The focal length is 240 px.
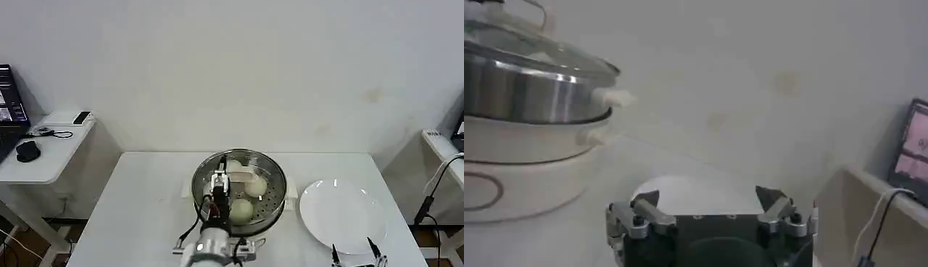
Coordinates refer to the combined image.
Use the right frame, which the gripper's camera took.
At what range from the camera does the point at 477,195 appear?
0.898 feet

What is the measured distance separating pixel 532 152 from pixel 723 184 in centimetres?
46.9

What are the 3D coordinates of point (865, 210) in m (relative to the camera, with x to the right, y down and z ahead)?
(0.456, 0.198, 0.636)

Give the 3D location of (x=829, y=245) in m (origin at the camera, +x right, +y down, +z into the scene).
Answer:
(0.455, 0.375, 0.810)

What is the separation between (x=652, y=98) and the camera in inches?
28.04

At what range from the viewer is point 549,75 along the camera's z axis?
0.865 ft

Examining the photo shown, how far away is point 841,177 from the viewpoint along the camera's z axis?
75.6cm

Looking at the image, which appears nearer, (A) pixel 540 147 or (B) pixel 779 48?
(A) pixel 540 147

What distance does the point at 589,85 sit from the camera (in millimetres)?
309

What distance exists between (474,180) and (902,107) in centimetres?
97.3

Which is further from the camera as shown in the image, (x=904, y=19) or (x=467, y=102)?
(x=904, y=19)

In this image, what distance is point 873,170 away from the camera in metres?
0.746

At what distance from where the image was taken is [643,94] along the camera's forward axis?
0.711 metres

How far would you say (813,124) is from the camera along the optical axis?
713 millimetres

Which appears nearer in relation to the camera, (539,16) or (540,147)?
(540,147)

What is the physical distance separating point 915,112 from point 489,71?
0.949 m

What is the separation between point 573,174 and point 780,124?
1.892ft

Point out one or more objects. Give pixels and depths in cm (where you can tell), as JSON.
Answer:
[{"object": "clear glass lid", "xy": [534, 50]}, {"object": "white plate", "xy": [696, 190], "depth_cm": 55.3}]
